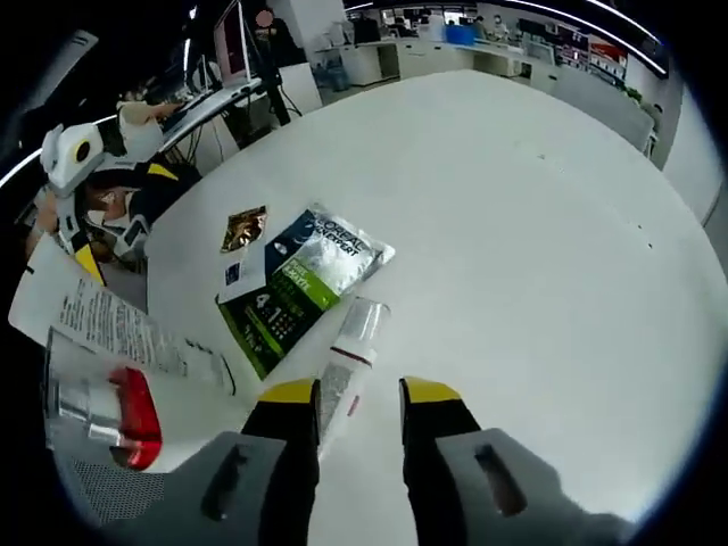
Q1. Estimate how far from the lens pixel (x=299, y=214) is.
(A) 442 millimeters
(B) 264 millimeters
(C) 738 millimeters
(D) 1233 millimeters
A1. B

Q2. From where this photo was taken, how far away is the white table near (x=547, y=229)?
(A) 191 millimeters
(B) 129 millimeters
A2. A

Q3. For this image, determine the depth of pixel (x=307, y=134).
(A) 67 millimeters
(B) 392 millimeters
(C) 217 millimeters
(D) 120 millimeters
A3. B

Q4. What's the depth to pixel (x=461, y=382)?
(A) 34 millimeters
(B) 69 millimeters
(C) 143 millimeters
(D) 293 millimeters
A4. C

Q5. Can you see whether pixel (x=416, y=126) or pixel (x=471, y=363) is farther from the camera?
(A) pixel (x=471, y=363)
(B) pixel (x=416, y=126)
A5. B

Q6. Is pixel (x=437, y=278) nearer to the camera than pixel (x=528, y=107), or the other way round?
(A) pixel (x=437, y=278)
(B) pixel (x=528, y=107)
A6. A

